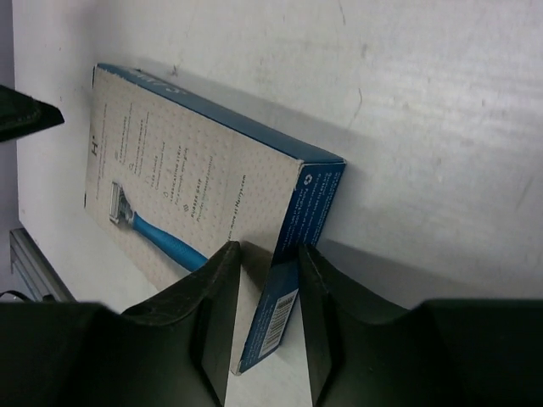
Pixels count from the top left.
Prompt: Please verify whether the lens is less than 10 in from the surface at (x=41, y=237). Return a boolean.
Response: false

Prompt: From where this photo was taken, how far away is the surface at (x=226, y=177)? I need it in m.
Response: approx. 0.151 m

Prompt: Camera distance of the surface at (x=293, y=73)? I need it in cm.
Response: approx. 16.1 cm

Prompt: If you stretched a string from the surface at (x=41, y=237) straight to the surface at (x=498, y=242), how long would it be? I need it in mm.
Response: approx. 548 mm

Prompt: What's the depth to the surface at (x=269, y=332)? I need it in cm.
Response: approx. 16.6 cm

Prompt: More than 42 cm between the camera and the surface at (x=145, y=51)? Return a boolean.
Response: false

